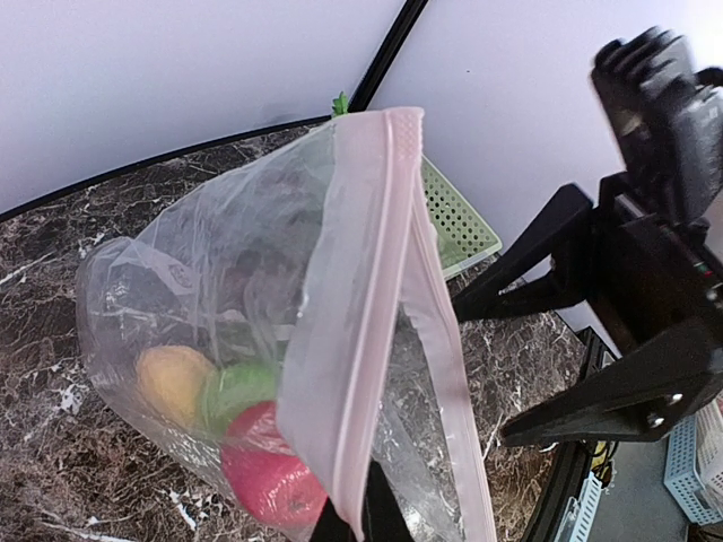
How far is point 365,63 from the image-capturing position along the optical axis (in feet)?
2.46

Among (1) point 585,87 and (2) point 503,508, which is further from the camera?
(1) point 585,87

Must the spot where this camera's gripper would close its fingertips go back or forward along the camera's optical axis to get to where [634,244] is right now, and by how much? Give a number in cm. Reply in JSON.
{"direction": "forward", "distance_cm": 3.3}

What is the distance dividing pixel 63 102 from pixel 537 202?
0.80 meters

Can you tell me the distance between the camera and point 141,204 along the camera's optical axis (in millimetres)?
439

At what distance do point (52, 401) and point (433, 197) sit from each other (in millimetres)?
623

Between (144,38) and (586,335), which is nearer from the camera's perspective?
(144,38)

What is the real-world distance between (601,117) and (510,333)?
42.7cm

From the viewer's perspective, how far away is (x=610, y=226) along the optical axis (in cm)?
14.9

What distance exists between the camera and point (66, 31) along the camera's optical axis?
27.0 centimetres

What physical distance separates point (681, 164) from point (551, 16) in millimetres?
686

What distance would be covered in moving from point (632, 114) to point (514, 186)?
697 mm

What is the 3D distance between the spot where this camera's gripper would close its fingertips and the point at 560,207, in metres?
0.14

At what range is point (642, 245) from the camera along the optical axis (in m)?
0.12

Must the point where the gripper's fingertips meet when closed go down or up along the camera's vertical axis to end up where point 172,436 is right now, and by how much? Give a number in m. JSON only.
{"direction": "down", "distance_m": 0.089}

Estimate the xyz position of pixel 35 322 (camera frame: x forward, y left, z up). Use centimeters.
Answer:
(29.5, 31.6, -4.9)

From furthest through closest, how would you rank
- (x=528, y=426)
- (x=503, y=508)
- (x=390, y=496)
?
1. (x=503, y=508)
2. (x=528, y=426)
3. (x=390, y=496)

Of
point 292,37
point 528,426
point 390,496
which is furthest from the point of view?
point 292,37

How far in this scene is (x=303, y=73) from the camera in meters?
0.63

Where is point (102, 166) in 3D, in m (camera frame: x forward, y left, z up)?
(0.447, 0.346, 0.148)

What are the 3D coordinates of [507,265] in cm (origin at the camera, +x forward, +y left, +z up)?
(15.7, -6.7, 0.3)

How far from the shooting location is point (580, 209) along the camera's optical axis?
14.6 cm

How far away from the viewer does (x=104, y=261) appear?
0.36 meters

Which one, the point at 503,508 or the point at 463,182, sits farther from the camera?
the point at 463,182

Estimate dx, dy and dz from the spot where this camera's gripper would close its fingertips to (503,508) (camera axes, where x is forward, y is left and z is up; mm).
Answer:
(298, -184, -236)

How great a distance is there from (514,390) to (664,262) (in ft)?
1.52

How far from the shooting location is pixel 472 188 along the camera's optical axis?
0.78m
